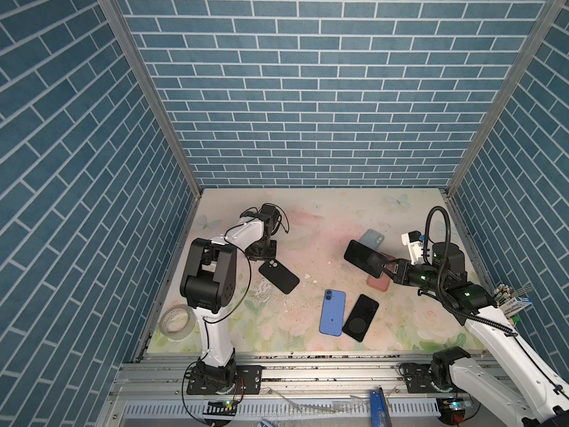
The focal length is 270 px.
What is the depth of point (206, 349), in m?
0.610
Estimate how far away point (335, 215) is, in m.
1.143
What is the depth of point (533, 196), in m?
0.803
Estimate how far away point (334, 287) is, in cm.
94.2
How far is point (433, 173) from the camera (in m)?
1.204
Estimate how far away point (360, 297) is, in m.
0.912
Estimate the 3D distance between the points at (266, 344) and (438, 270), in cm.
55.5
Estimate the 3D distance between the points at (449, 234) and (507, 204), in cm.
51.9
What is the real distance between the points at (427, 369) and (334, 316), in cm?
30.1
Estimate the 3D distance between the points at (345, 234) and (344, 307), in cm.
30.7
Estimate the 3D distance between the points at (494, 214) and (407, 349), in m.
0.588
